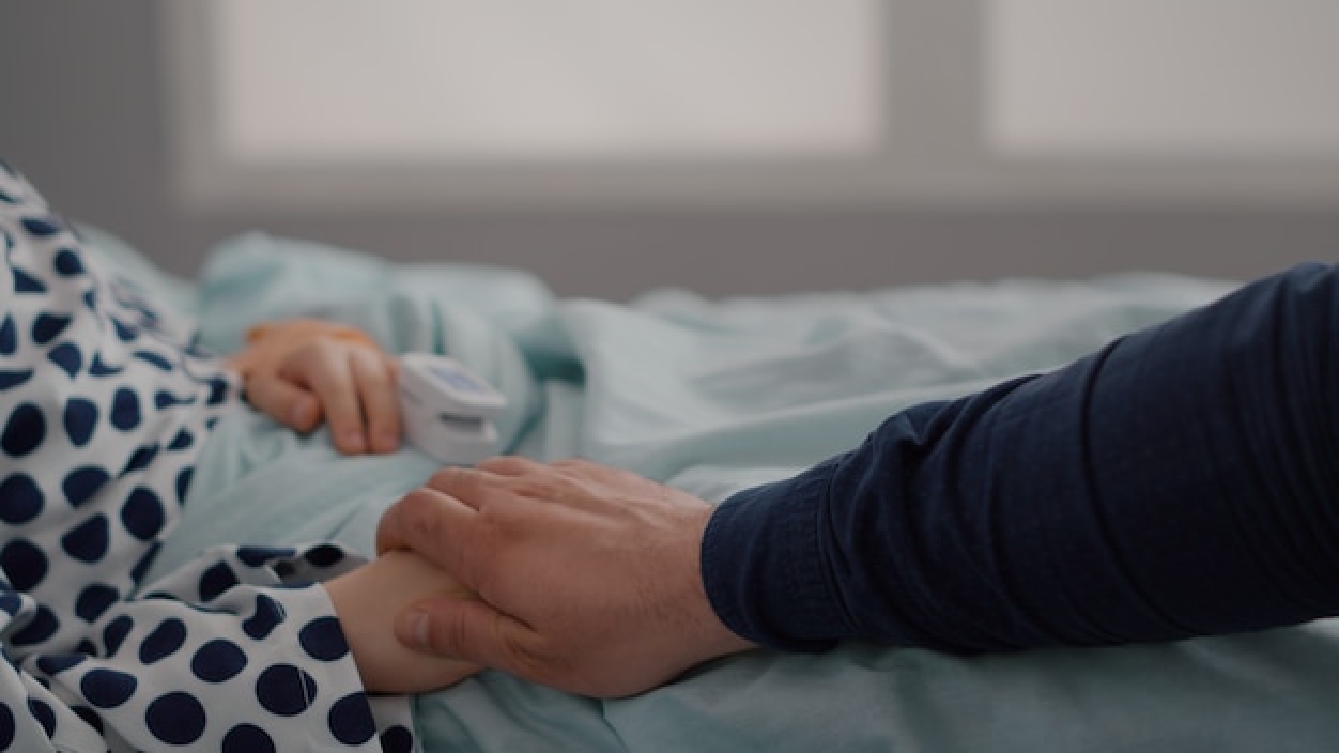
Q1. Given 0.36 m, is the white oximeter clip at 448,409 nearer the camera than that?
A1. No

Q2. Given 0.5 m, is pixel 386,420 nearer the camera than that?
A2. No

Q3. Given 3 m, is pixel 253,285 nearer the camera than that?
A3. Yes

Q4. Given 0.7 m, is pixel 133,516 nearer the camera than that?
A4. No

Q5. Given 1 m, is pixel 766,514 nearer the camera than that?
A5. Yes

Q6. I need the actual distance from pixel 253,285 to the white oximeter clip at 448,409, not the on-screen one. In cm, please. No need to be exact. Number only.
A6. 31

